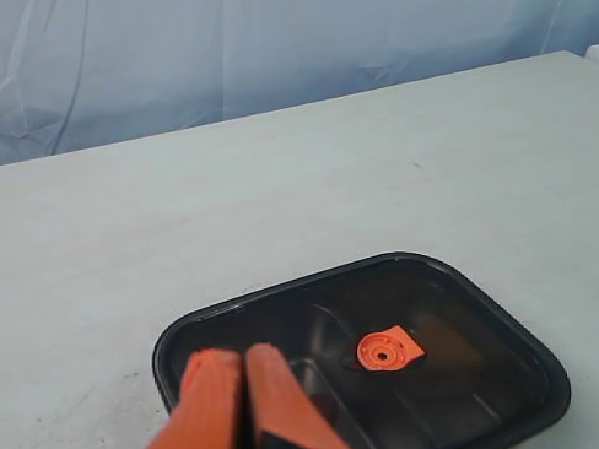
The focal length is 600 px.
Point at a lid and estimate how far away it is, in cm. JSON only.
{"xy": [427, 377], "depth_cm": 38.7}
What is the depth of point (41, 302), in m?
0.466
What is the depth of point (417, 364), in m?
0.351
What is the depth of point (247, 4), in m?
0.700
